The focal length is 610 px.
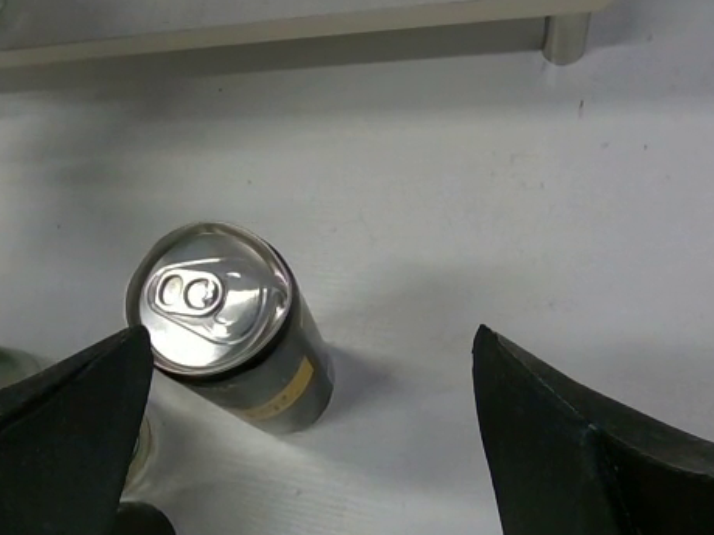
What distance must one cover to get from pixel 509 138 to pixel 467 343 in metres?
0.126

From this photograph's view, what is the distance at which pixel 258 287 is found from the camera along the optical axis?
195 millimetres

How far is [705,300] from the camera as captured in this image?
307 millimetres

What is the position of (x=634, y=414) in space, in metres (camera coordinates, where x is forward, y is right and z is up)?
(0.093, 0.042, -0.022)

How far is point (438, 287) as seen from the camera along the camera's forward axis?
33.8cm

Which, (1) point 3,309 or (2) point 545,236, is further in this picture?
(1) point 3,309

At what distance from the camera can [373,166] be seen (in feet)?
1.230

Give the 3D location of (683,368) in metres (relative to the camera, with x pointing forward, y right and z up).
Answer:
(0.298, 0.157, -0.049)

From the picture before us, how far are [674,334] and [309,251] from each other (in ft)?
0.647

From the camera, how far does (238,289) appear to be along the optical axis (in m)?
0.196

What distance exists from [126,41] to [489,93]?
0.228 meters

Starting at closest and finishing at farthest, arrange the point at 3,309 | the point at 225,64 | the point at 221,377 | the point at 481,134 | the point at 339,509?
the point at 221,377
the point at 339,509
the point at 481,134
the point at 3,309
the point at 225,64

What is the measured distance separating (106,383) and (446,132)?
29.4 centimetres

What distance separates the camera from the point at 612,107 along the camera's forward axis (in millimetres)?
357

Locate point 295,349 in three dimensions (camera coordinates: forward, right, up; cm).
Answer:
(21.4, -2.2, -2.9)

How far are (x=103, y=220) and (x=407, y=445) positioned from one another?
24.9cm

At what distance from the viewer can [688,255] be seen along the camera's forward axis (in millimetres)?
317

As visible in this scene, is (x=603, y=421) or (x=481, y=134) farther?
(x=481, y=134)

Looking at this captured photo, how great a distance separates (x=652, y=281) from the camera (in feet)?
1.035

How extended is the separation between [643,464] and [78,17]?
42.4 cm

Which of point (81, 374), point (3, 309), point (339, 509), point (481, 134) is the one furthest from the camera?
point (3, 309)

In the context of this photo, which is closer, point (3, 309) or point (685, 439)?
point (685, 439)

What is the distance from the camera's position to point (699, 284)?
1.019 ft
